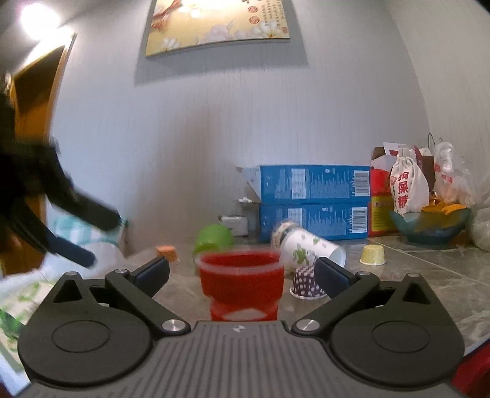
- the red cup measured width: 6.1 cm.
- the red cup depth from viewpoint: 14.5 cm.
